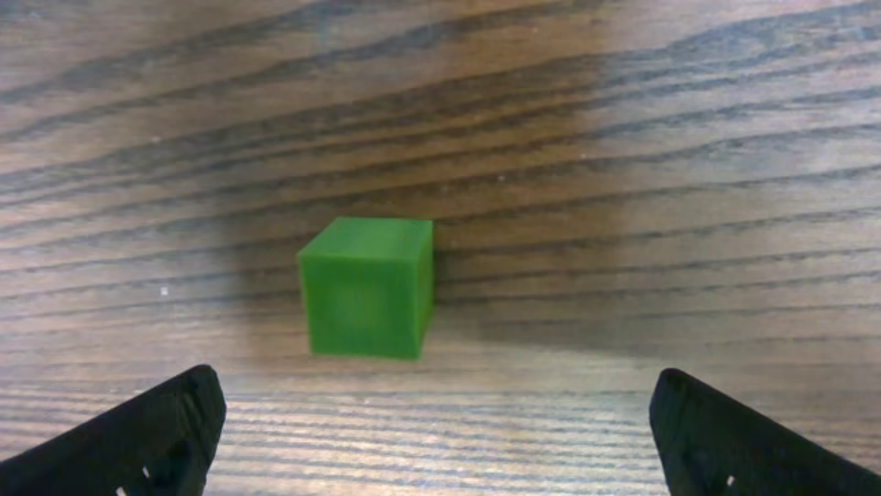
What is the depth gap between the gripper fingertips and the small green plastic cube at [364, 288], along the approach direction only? 1.0 cm
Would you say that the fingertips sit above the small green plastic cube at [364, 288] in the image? no
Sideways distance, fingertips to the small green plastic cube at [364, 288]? left: 1.8 cm
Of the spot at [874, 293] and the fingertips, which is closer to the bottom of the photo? the fingertips
